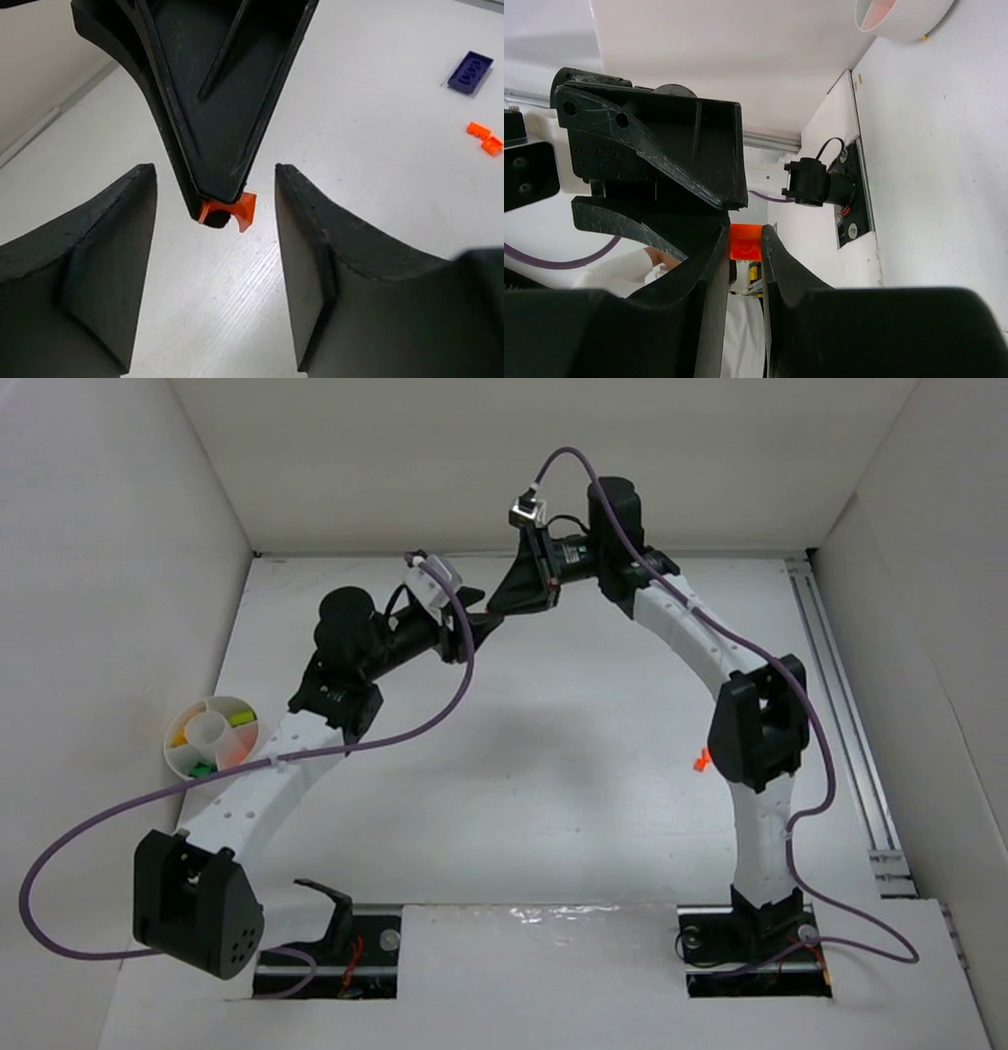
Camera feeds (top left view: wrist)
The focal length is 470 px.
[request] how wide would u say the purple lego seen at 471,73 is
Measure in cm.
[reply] About 3.5 centimeters.
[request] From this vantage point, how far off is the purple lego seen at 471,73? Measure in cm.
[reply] About 56.9 centimeters.
